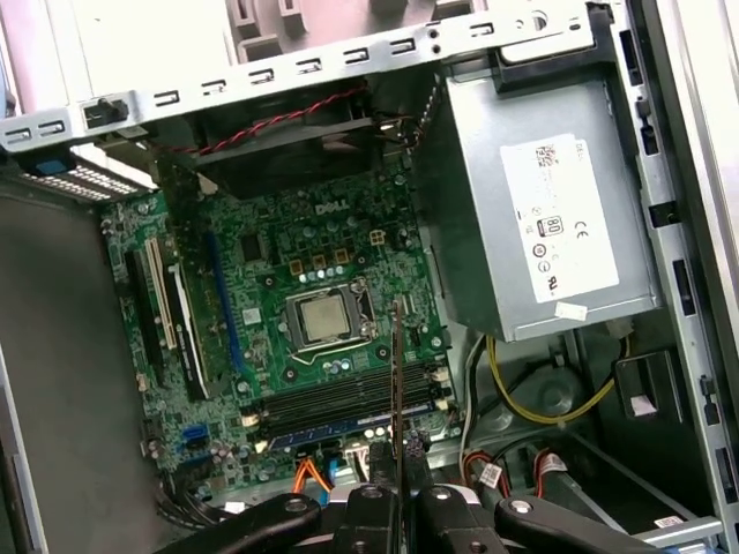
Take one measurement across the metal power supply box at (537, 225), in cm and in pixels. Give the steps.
Physical span: about 11.8 cm
Endpoints: (508, 96), (561, 330)
Apparent span = sqrt((561 - 508)^2 + (330 - 96)^2) = 240 px
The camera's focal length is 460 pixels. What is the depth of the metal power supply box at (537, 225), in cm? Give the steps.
Depth = focal length * physical span / apparent span = 460 * 11.8 / 240 = 22.6 cm
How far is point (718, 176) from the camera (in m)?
0.206
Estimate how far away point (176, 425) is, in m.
0.357
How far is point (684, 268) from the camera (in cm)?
21.4
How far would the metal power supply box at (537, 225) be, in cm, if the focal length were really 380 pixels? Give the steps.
Depth = focal length * physical span / apparent span = 380 * 11.8 / 240 = 18.7 cm
